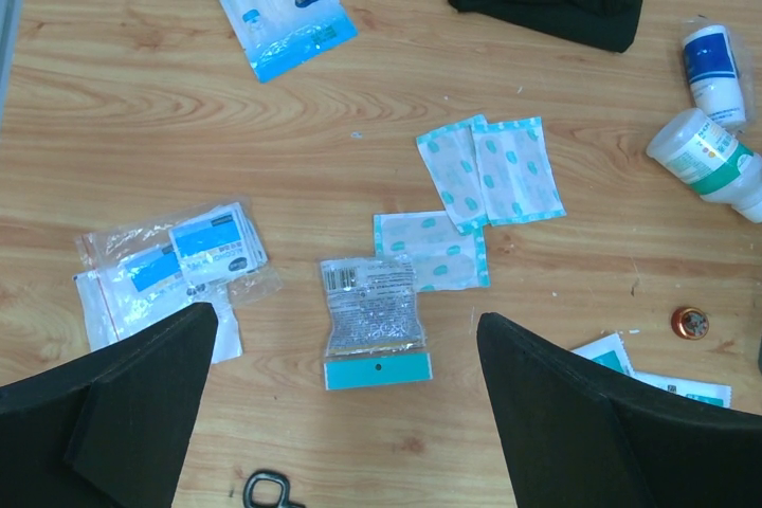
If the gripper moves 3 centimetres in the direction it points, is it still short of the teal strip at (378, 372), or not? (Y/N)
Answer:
Y.
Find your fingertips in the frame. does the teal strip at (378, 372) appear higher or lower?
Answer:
Lower.
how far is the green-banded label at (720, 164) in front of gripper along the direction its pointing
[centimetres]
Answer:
19.6 centimetres.
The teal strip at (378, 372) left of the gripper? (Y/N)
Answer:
N.
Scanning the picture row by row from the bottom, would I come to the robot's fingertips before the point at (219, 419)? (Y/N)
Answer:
N.
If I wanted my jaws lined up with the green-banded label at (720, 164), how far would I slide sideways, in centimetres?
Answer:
Right 27.8 centimetres.
